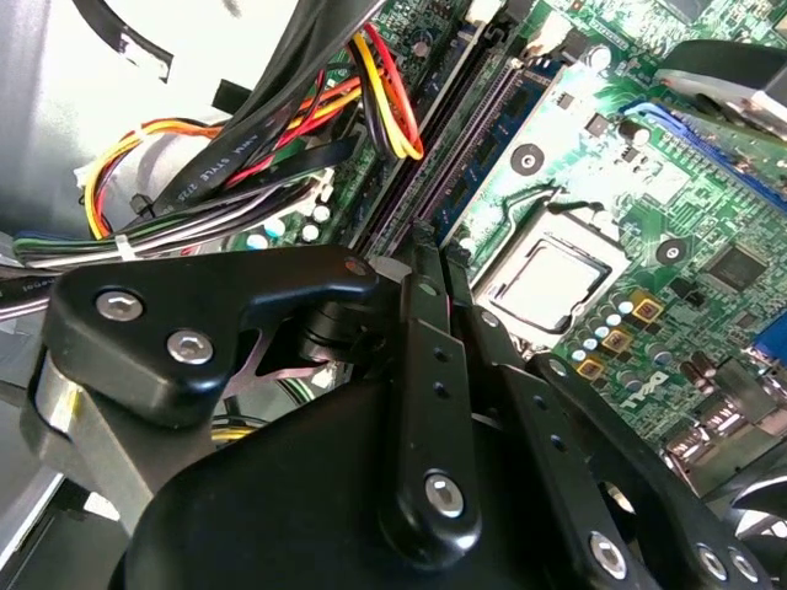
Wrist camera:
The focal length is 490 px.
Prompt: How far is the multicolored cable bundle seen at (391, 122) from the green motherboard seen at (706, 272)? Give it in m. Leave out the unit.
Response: 0.163

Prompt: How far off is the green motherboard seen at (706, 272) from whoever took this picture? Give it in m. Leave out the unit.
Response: 0.200

